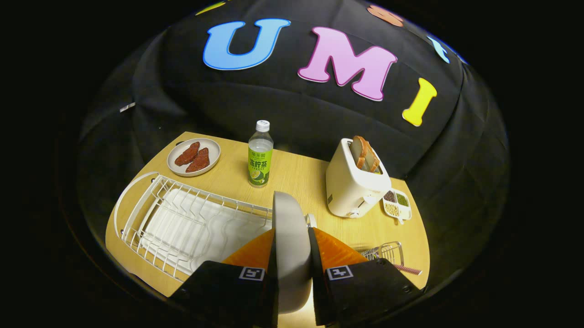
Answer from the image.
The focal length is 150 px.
**The table at x=301, y=177 vs the cream toaster at x=356, y=182: is the first one nearer the camera?
a: Yes
b: No**
b

**Pixel x=325, y=259 vs pixel x=365, y=182: is the first one nearer the camera?
a: Yes
b: No**
a

**The dish rack at x=182, y=223 vs the grey dish at x=212, y=147: is the first one nearer the camera?
a: Yes
b: No**
a

**Pixel x=202, y=186 vs pixel x=283, y=123: is the first one nearer the camera?
a: Yes
b: No**
a

**Pixel x=374, y=81 vs pixel x=345, y=180: is the first one nearer the camera?
a: Yes
b: No**
b

**What's the depth to pixel x=201, y=233?
a: 254 millimetres
b: 138 millimetres**
a

**Estimate how far pixel x=202, y=186 lies from the cream toaster at x=356, y=182 in the physical scene.
a: 219 millimetres
b: 121 millimetres
c: 395 millimetres
d: 67 millimetres**
c

**Now find how far the grey dish at x=212, y=147 is from pixel x=325, y=259.
a: 1126 millimetres
b: 529 millimetres**
b

